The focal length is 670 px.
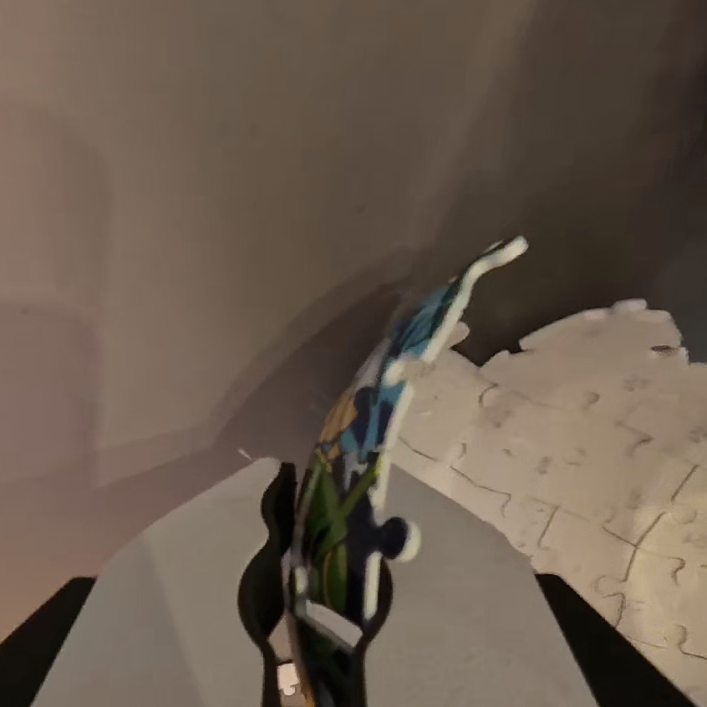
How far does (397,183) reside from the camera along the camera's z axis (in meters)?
0.126

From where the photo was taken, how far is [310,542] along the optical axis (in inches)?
3.89

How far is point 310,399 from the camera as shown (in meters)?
0.157

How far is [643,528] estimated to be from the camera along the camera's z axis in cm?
17.8

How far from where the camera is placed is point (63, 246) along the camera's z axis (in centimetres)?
11.7

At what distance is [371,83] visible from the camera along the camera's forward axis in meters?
0.113
